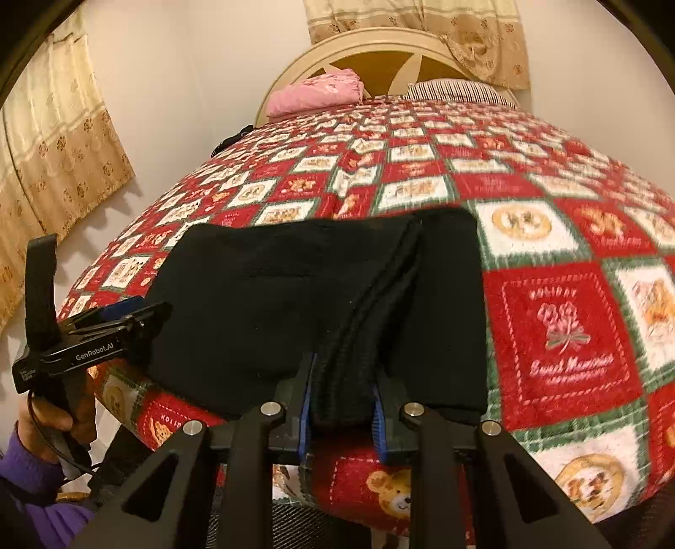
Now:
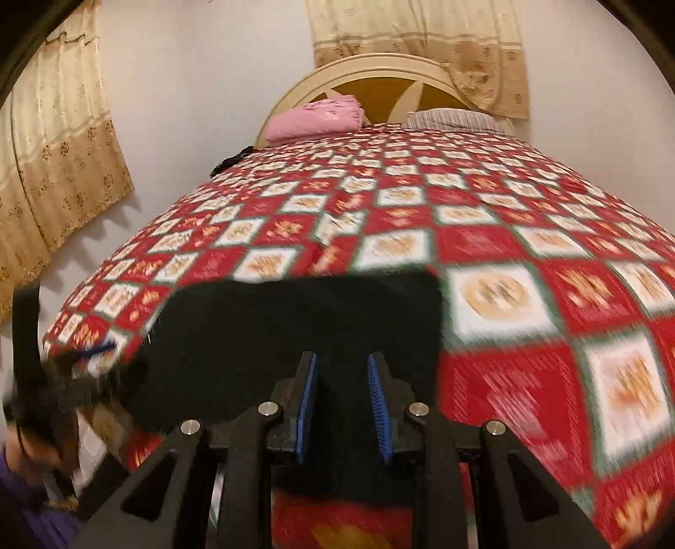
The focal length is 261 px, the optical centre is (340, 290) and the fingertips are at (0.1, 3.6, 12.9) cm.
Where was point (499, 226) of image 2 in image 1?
[514, 174]
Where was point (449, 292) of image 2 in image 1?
[477, 219]
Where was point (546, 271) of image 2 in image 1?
[564, 207]
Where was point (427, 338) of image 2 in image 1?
[457, 261]
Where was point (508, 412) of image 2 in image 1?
[552, 320]
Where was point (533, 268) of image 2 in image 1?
[553, 204]
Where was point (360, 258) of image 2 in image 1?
[381, 201]
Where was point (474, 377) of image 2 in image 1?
[514, 288]
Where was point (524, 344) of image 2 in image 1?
[556, 262]
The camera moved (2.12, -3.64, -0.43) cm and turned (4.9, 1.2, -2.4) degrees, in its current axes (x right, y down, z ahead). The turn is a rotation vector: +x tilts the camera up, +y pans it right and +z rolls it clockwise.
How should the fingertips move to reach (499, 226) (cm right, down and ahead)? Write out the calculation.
Match in image 1: (514, 174)
Lens distortion: too large to triangulate
Depth: about 27.0 cm
Right of the camera: about 19.5 cm
Down from the camera: about -7.8 cm
Offset = (right, down, depth) - fingertips = (19.5, -7.8, 27.0) - (0.1, 3.6, 12.9) = (19.4, -11.4, 14.1) cm
Between the fingers? no
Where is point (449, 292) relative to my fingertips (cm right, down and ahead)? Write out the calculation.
Match in image 1: (477, 219)
Lens distortion: too large to triangulate
Depth: about 19.1 cm
Right of the camera: about 8.5 cm
Down from the camera: about 0.2 cm
Offset = (right, down, depth) - fingertips = (8.5, 0.2, 19.1) - (0.1, 3.6, 12.9) = (8.4, -3.4, 6.2) cm
Between the fingers? no
